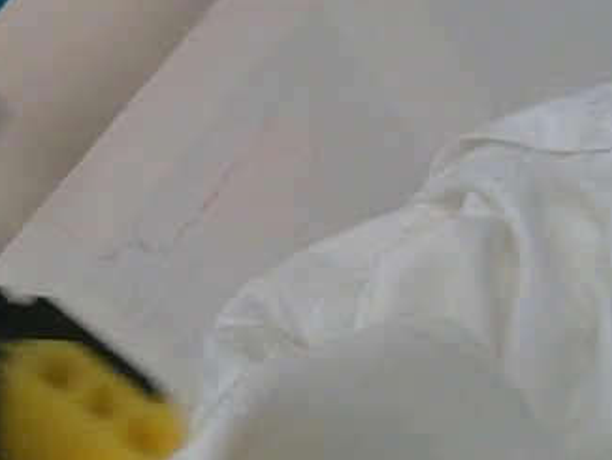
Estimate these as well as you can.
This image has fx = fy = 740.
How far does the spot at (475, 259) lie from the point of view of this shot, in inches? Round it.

I'd estimate 12 in.

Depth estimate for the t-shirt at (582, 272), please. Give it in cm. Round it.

31 cm or so.

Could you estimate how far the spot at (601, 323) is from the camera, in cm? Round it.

I'd estimate 29 cm.

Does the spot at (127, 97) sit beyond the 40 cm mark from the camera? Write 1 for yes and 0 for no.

1

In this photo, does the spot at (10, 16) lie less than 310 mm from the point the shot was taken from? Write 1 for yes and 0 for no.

0

